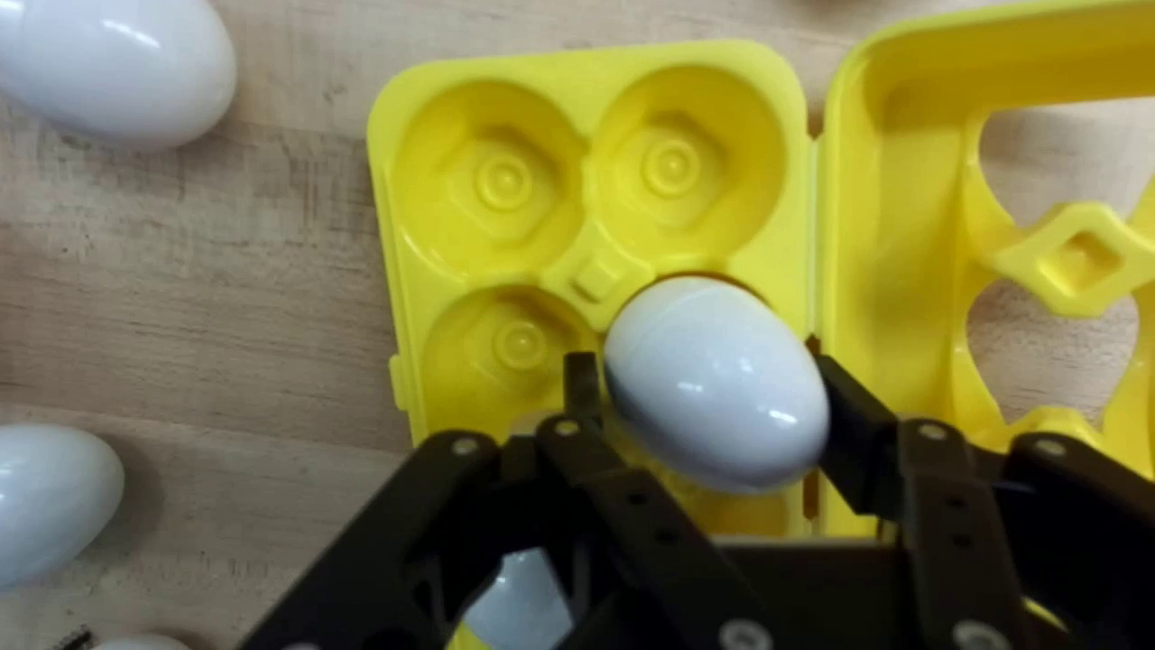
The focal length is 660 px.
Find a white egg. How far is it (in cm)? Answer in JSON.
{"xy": [711, 371], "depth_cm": 14.1}
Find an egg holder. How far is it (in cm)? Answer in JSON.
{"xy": [591, 172], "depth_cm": 16.1}
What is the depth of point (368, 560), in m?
0.089
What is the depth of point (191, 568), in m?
0.219
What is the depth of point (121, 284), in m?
0.194
